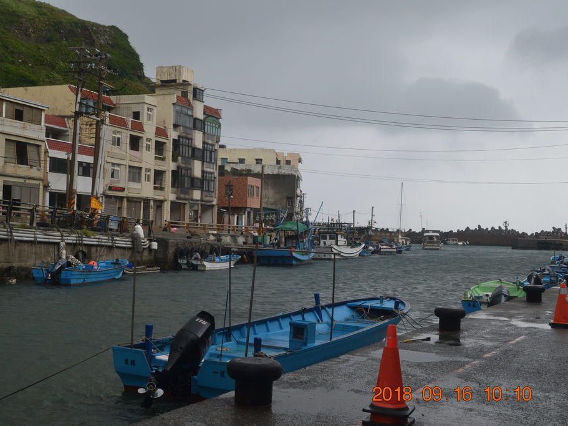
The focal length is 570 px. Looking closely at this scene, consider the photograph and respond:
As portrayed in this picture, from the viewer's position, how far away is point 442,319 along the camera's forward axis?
12.5 meters

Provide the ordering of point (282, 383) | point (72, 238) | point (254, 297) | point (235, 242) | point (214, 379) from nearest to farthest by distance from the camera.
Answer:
point (282, 383) < point (214, 379) < point (254, 297) < point (72, 238) < point (235, 242)

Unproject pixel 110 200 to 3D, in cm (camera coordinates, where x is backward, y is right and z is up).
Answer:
(-5441, -1678, 120)

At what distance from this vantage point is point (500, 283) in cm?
2745

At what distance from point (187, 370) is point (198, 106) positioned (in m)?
59.6

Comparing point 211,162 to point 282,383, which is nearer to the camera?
point 282,383

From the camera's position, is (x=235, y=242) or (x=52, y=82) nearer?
(x=235, y=242)

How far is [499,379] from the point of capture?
8.49m

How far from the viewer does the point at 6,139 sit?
42.1 metres

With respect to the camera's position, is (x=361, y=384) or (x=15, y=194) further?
(x=15, y=194)

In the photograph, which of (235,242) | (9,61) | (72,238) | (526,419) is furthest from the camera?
(9,61)

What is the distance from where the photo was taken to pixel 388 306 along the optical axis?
66.9 ft

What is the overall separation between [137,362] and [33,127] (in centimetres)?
3738

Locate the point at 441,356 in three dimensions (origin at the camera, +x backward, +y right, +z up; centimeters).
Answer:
(-997, 275, -251)

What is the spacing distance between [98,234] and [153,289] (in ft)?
31.7

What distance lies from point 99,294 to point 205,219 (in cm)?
4155

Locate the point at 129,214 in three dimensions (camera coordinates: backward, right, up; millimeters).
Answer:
(-56306, -15431, -123)

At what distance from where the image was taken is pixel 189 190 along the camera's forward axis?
65.2m

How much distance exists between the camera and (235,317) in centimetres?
2389

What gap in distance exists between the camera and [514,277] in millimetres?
53472

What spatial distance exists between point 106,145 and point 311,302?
1200 inches

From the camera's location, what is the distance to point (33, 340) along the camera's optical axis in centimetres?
1791

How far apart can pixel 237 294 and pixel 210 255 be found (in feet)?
62.9
